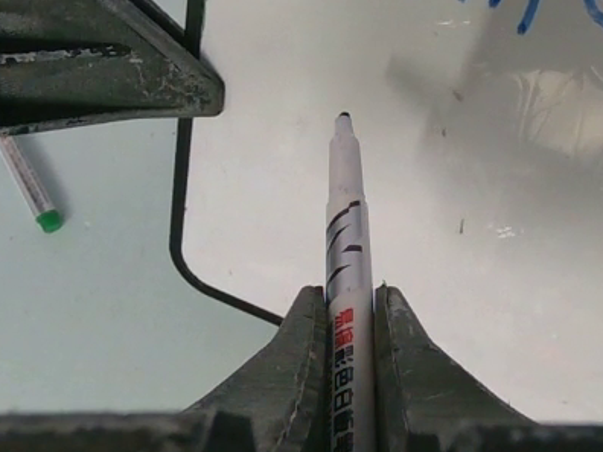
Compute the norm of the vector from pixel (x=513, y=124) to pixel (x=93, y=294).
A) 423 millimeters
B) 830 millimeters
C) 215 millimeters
C) 215 millimeters
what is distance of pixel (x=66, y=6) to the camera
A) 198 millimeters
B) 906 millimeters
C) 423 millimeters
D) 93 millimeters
A) 198 millimeters
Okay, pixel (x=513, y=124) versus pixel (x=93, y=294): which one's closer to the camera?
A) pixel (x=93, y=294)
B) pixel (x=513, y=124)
B) pixel (x=513, y=124)
